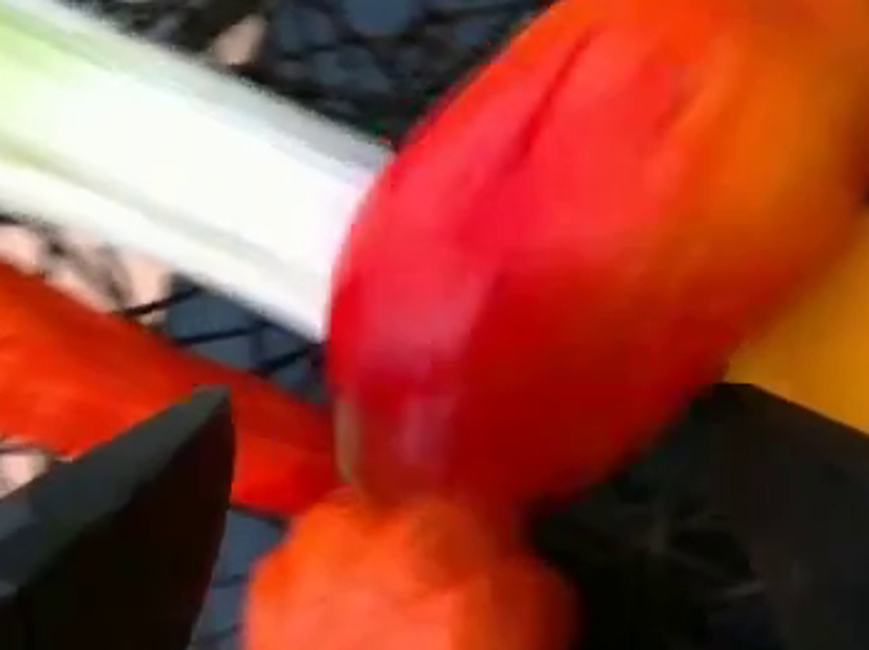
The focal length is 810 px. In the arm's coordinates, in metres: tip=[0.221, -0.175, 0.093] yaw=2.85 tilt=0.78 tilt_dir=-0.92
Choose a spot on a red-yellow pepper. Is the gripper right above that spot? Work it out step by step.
Red-yellow pepper: at (616, 222)
Going straight down, the gripper lands at: (550, 404)
Gap right in the picture ≈ 0.014 m
Gap up in the picture ≈ 0.027 m
Picture right, in the arm's axes = (cos(yaw), sin(yaw)) = (cos(2.85), sin(2.85)) = (-0.958, 0.287)
Picture up, in the arm's axes = (-sin(yaw), cos(yaw)) = (-0.287, -0.958)
Move = gap right × picture right + gap up × picture up = 0.014 × (-0.958, 0.287) + 0.027 × (-0.287, -0.958) = (-0.021, -0.022) m
Goal = tip + move = (0.221, -0.175) + (-0.021, -0.022) = (0.200, -0.197) m
Distance to move = √((-0.021)² + (-0.022)²) = 0.030 m
Lined up (within 0.02 m)? 0.030 ≥ 0.02, so no
